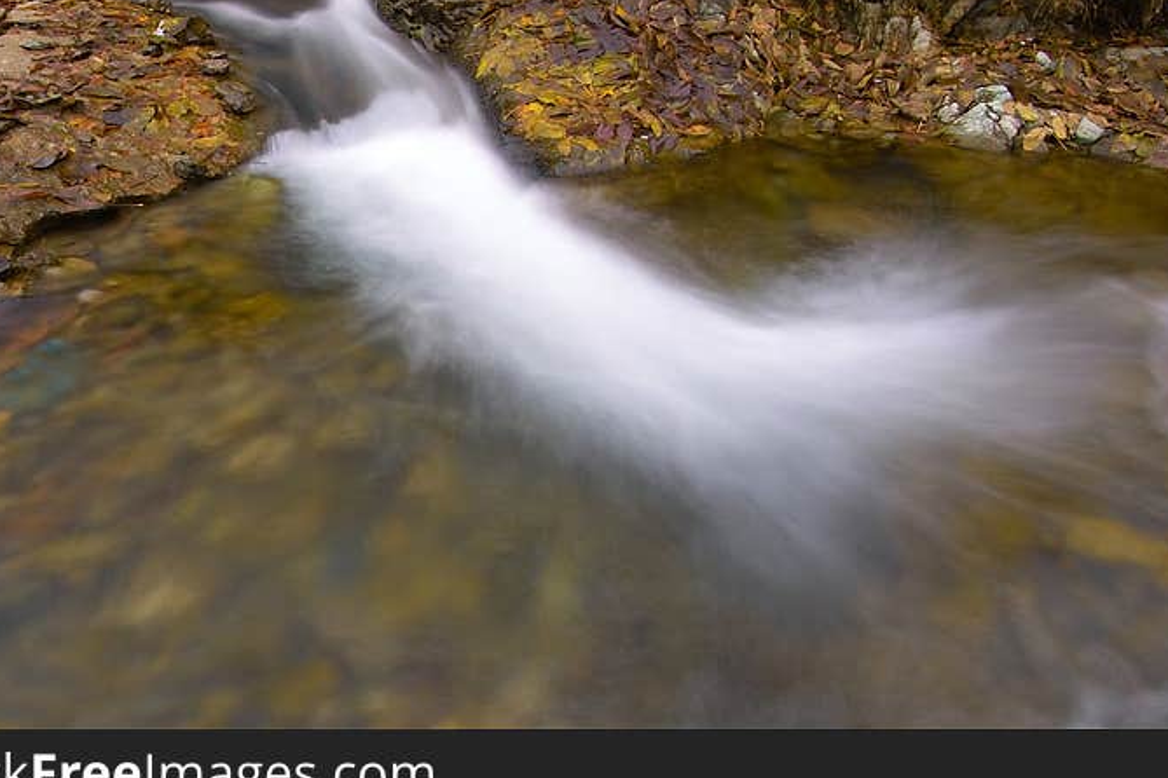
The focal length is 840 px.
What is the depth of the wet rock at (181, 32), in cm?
553.5
